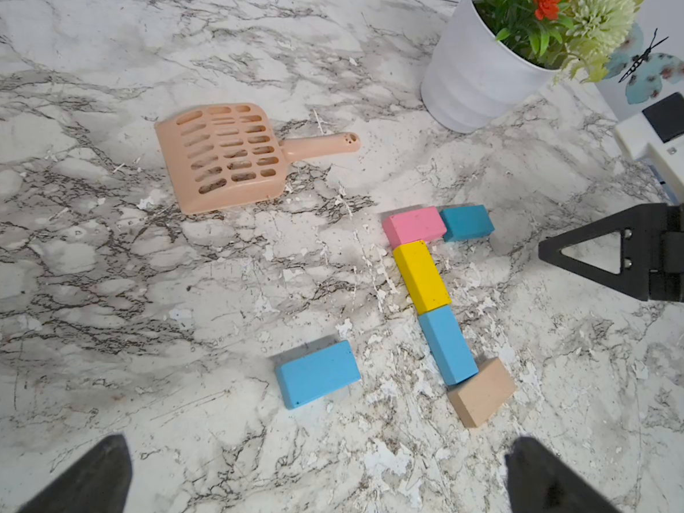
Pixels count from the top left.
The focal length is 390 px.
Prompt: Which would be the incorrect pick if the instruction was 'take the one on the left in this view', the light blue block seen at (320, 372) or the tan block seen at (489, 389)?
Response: the tan block

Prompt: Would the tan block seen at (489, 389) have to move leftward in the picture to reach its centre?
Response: yes

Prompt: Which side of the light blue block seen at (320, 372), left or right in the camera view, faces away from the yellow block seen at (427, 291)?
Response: left

